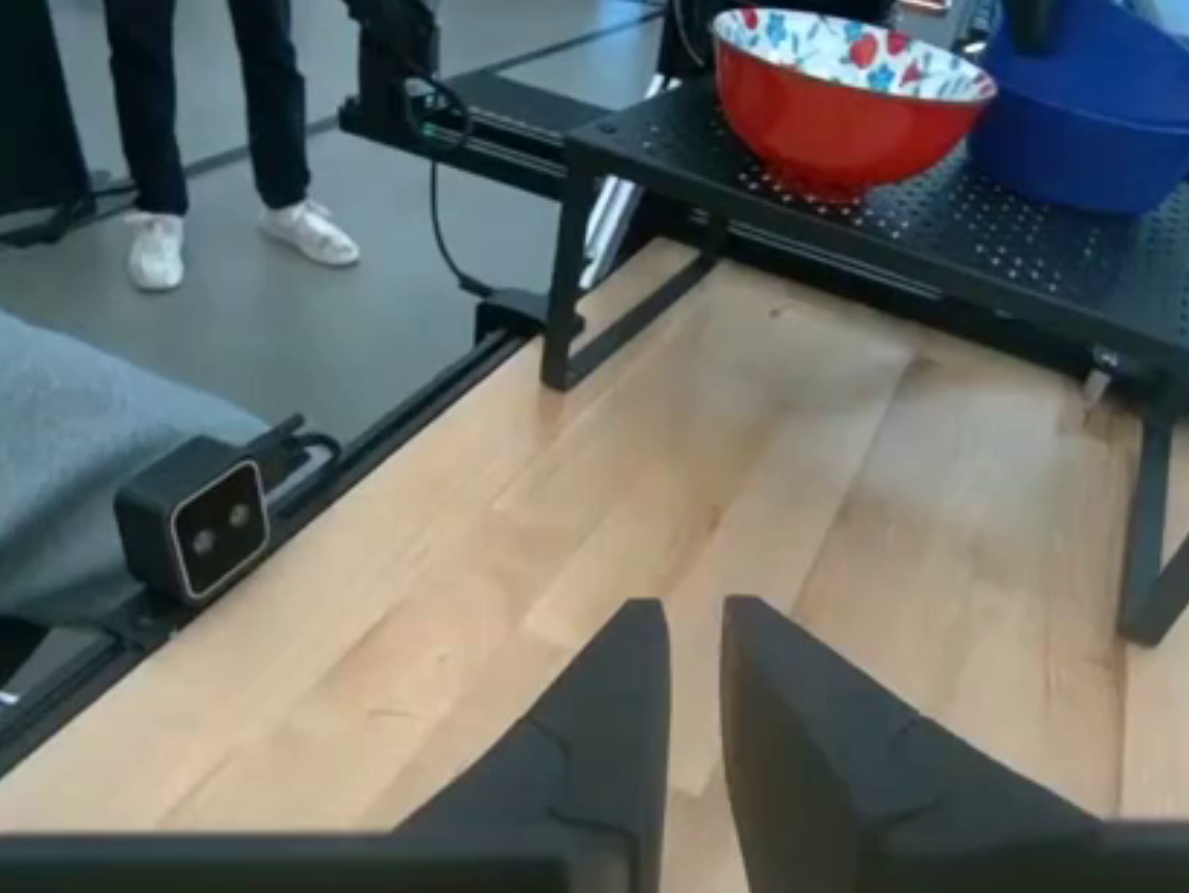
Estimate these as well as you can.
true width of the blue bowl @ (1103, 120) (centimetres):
11.1
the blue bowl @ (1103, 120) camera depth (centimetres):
40.1
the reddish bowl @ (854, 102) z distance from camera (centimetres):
35.1
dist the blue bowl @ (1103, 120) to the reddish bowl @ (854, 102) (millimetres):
131
